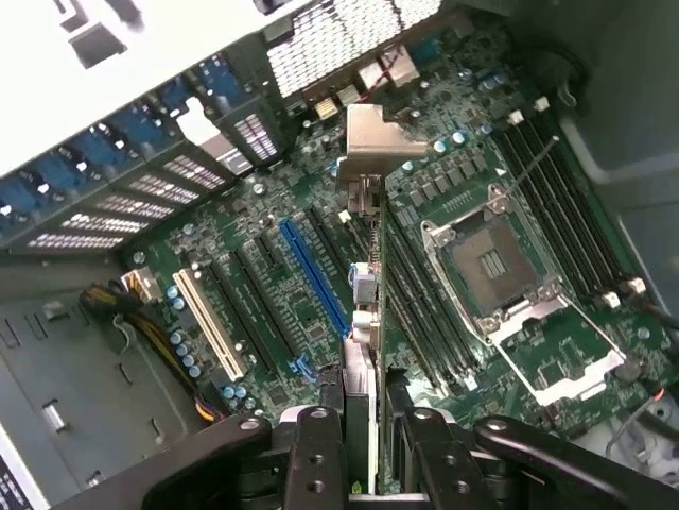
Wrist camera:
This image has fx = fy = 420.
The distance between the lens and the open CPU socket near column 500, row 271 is 12 in.
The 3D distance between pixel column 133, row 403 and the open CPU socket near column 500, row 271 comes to 10 in.
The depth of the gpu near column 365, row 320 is 6 in.
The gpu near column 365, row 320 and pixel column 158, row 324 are 8 in apart.
